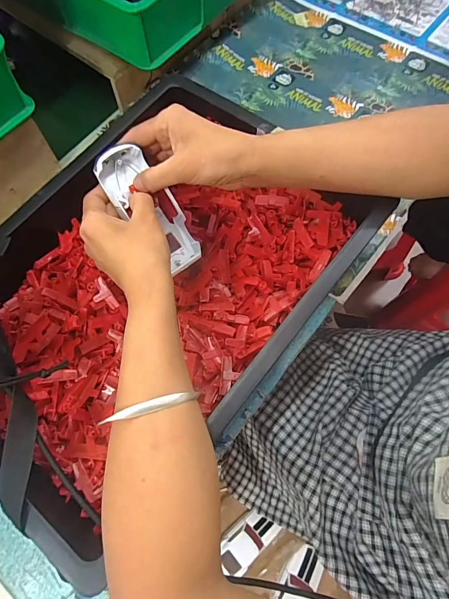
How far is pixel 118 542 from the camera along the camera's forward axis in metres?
0.206

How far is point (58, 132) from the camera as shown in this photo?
0.769 metres

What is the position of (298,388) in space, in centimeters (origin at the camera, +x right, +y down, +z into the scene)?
(9.6, 12.2, 46.6)

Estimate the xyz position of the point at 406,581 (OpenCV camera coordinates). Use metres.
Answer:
(0.181, 0.286, 0.346)

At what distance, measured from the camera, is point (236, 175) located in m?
0.331

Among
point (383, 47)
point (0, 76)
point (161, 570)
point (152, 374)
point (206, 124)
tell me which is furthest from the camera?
point (383, 47)

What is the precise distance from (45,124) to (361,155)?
0.700 meters

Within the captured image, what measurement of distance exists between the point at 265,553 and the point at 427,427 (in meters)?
0.375

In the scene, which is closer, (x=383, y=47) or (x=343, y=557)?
(x=343, y=557)

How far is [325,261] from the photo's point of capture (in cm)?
38.6

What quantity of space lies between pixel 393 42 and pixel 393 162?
413mm

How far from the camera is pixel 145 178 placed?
33.5 cm

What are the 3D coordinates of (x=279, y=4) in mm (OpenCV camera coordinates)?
(90, -492, 641)

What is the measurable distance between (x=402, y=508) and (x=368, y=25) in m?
0.711

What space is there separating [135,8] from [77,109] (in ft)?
1.266

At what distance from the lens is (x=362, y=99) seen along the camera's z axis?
553mm

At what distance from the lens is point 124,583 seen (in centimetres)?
19.4

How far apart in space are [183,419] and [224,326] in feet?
0.484

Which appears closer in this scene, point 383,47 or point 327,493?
point 327,493

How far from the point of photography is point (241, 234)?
0.423 meters

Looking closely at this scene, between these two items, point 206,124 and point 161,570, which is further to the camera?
point 206,124

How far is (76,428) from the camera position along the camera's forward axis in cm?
33.3

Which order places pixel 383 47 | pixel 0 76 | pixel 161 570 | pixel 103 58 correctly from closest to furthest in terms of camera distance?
pixel 161 570 → pixel 0 76 → pixel 103 58 → pixel 383 47
